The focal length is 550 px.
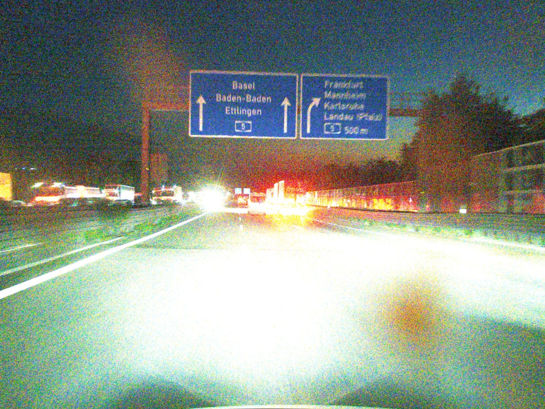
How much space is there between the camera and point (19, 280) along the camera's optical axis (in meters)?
10.2

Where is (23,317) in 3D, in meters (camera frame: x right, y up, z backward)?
(-3.22, -1.39, -7.09)

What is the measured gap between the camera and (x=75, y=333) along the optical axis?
248 inches

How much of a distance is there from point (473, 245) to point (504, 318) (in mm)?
13554

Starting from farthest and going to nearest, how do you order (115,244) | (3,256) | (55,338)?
(115,244) > (3,256) > (55,338)

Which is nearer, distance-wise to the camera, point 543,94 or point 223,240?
point 223,240

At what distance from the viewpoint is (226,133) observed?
117ft

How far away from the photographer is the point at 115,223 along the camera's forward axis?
21727 millimetres

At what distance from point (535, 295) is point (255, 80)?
93.7ft

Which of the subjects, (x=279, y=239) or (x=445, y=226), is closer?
(x=279, y=239)

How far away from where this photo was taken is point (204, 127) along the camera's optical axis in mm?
35722

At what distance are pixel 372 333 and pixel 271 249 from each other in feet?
36.7

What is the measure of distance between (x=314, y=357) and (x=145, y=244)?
1369cm

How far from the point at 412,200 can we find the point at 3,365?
40196 millimetres

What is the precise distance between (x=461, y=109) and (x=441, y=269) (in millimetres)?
32186

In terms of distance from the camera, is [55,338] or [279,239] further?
[279,239]

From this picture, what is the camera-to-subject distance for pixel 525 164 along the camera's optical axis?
24.3m

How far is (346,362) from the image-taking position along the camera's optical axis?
17.1 feet

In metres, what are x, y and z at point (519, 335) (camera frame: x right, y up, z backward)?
(2.84, -1.43, -6.35)

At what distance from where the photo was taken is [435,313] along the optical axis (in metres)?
7.55

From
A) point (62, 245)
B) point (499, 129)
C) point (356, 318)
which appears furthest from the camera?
point (499, 129)

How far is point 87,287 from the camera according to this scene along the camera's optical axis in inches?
370

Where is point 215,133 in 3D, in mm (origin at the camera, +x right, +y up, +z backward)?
(-3734, 4431, -35771)
